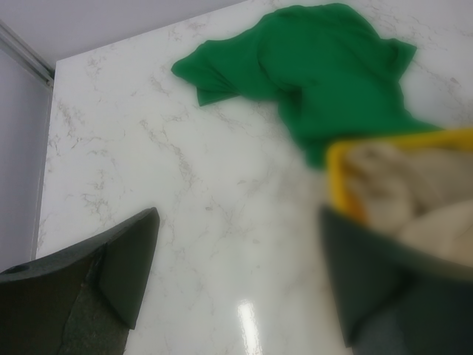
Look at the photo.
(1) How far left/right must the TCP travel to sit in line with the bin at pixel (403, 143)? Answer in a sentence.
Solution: Relative to the jaws, the side-to-side position of the bin at pixel (403, 143) is 0.196 meters right.
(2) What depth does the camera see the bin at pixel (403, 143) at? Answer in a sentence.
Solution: From the lens, the bin at pixel (403, 143) is about 0.344 meters away.
